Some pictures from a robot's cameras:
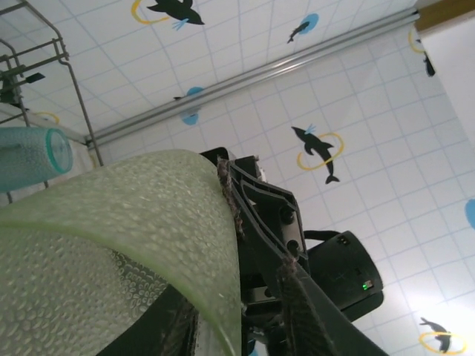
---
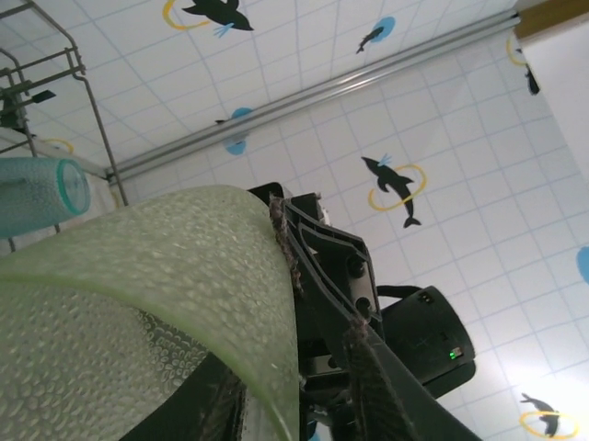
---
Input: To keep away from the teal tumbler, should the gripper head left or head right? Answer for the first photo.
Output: right
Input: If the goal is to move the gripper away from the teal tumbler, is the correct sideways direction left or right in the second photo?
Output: right
